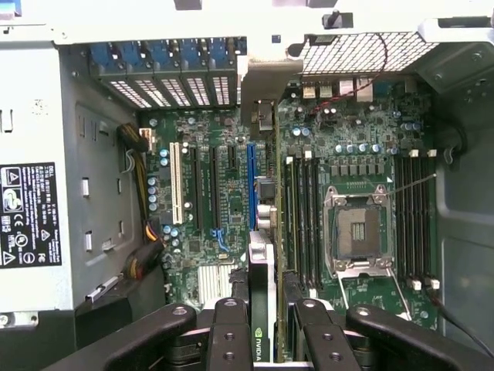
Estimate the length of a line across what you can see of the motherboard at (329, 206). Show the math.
Physical span: about 31.6 cm
Endpoints: (149, 209), (434, 205)
Span in the image = sqrt((434 - 149)^2 + (209 - 205)^2) = 285 px
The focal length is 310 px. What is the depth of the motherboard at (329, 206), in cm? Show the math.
Depth = focal length * physical span / span in the image = 310 * 31.6 / 285 = 34.4 cm
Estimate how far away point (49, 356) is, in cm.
18.7
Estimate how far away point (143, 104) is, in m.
0.307
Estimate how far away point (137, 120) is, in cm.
32.4
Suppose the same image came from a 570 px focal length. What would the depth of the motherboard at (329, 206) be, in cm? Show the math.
Depth = focal length * physical span / span in the image = 570 * 31.6 / 285 = 63.2 cm
